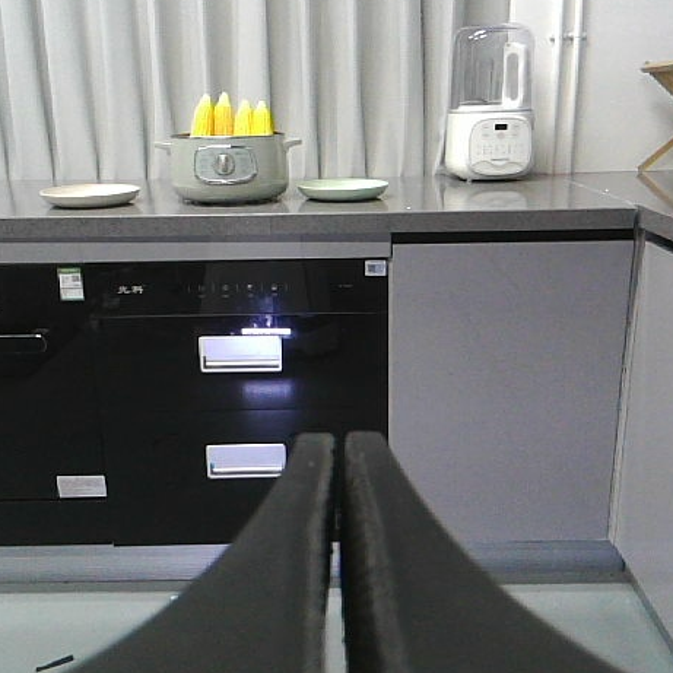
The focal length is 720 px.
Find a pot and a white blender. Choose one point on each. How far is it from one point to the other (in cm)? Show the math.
Pot: pixel (213, 168), depth ≈ 140.3 cm
White blender: pixel (489, 123), depth ≈ 171.1 cm
Gap across the image ≈ 61.8 cm
Depth gap = 171.1 - 140.3 = 30.8 cm
Total distance = √(gap across the image² + depth gap²) = √(61.8² + 30.8²) = 69.0 cm
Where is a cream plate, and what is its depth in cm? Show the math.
Pixel: (86, 196)
Opposite edges: (41, 196), (135, 196)
Span in the image = 135 - 41 = 94 px
Actual span ≈ 17.9 cm
Distance = focal length × actual span / span in the image = 720 × 17.9 / 94 = 137.1 cm
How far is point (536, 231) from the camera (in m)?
1.366
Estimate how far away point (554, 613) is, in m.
1.476
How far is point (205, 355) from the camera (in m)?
1.436
